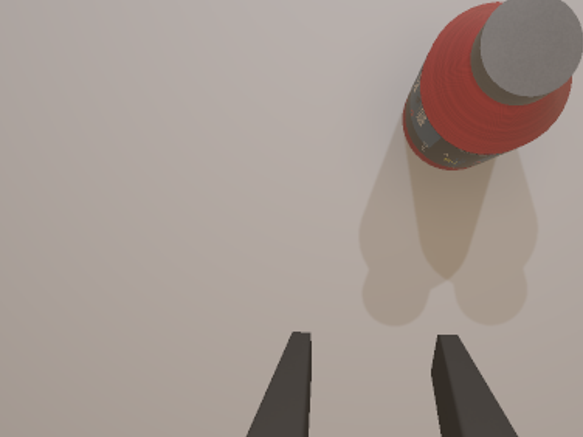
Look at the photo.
(1) Please tell me the depth of the surface at (x=510, y=214) as seen from the camera.
Solution: 275 millimetres.
(2) How far is it from the surface at (x=281, y=395) over to the bottle @ (x=493, y=81)?
Solution: 112 millimetres.
(3) How far away does the bottle @ (x=493, y=81) sit from the point where this was shot?
Solution: 161 millimetres.
